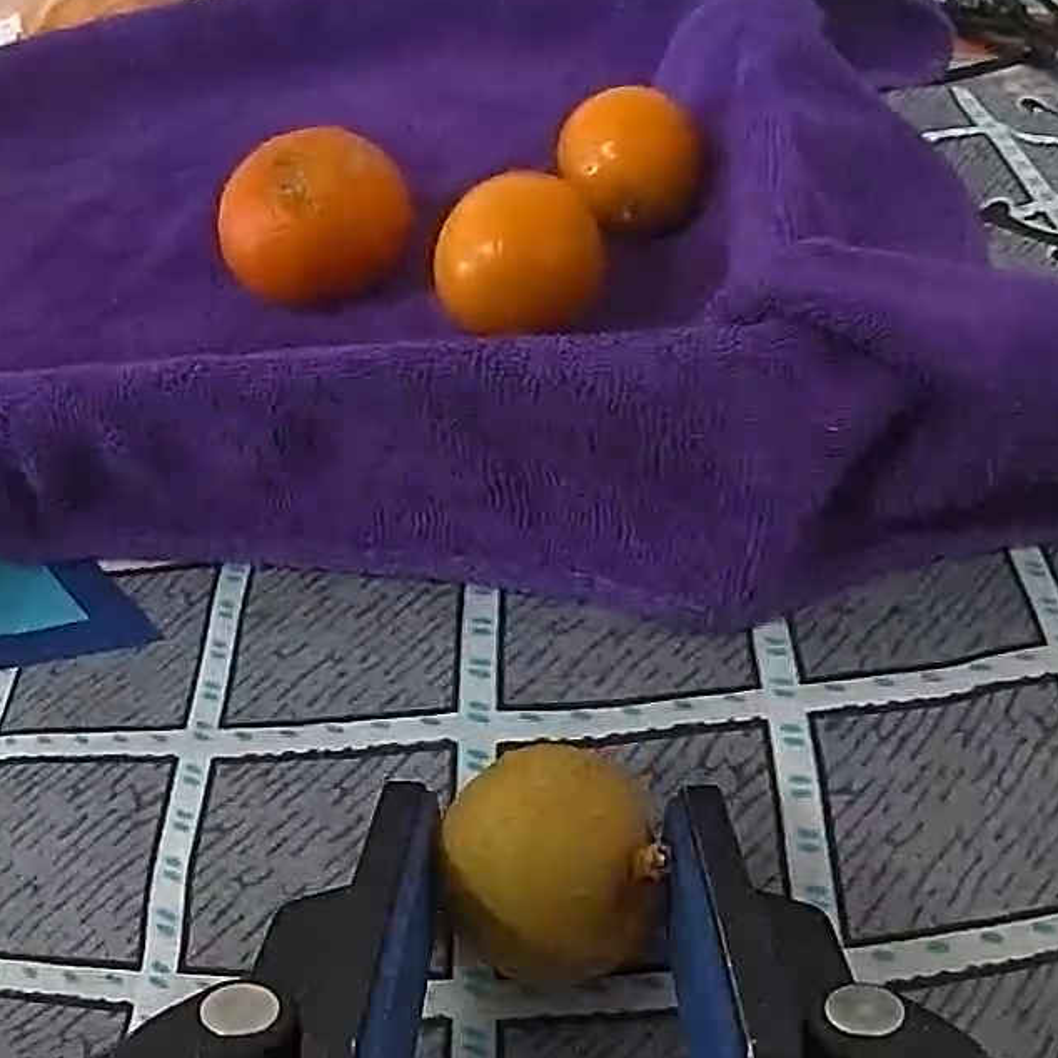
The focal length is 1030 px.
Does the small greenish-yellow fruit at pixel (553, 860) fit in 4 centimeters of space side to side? yes
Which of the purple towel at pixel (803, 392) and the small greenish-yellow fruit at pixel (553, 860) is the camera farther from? the purple towel
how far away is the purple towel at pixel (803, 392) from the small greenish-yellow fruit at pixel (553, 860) 0.068 meters
